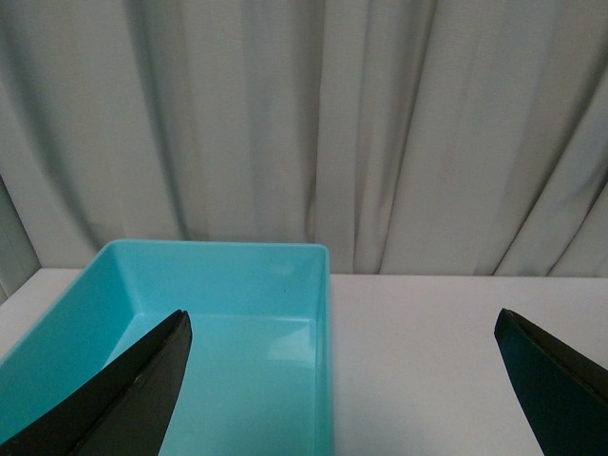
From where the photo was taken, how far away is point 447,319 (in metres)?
0.468

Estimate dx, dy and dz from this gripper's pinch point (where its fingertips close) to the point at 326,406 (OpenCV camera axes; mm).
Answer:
(7, 96, 156)

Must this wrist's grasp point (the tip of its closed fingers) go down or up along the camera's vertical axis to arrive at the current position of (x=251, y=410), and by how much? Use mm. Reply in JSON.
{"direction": "down", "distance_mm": 146}

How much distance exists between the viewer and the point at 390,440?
13.24 inches

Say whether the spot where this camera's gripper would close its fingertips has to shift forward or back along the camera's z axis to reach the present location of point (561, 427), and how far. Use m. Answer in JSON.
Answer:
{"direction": "back", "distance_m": 0.022}

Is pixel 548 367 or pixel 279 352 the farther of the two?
pixel 279 352

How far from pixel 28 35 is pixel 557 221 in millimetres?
642

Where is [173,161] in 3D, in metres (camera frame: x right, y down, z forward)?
(-0.156, -0.086, 0.454)

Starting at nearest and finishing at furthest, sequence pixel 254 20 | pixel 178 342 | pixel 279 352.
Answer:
pixel 178 342 → pixel 254 20 → pixel 279 352

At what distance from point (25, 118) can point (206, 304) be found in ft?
0.938

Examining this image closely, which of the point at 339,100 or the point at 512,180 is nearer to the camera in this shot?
the point at 339,100

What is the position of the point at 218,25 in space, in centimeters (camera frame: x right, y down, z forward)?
(-8.0, -19.5, 35.2)

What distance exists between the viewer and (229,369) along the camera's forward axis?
395 millimetres

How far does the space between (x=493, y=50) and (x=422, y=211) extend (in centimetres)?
18.8

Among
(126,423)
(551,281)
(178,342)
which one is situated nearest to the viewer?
(126,423)

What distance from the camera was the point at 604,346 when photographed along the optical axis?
0.437m

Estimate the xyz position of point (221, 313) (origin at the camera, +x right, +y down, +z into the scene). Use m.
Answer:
(-0.100, 0.098, 0.462)

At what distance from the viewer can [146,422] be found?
78 millimetres

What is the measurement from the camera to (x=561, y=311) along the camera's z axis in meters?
0.486

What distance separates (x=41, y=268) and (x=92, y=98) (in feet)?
0.946

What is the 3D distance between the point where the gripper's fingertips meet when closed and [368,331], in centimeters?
36.4

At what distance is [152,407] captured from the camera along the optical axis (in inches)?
3.15

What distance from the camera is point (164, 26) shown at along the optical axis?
1.219 feet

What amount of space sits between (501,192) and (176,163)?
1.297ft

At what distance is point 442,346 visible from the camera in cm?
43.0

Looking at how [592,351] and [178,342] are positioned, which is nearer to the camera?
[178,342]

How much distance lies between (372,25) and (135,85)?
242 mm
